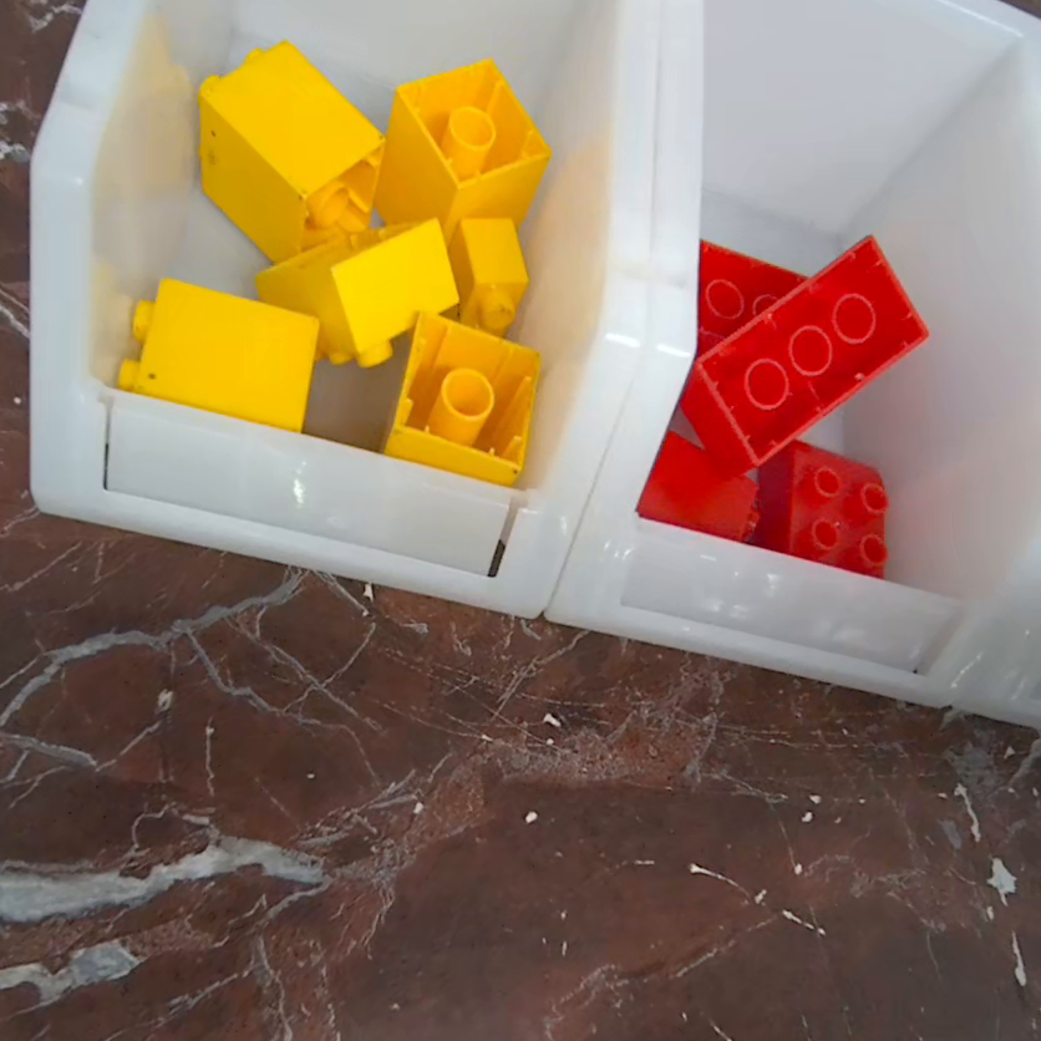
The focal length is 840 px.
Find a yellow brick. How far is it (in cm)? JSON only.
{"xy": [467, 391], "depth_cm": 20.5}
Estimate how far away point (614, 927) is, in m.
0.220
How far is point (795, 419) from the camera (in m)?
0.231
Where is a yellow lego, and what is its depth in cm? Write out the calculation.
Position in the image: (285, 137)
Opposite edges: (225, 213), (344, 97)
Size in pixels = √((344 − 225)² + (213 − 97)²) = 166 px
True size ≈ 4.4 cm
Distance = focal length × true size ÷ size in pixels = 840 × 4.4 ÷ 166 = 22.3 cm
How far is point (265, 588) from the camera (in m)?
0.221
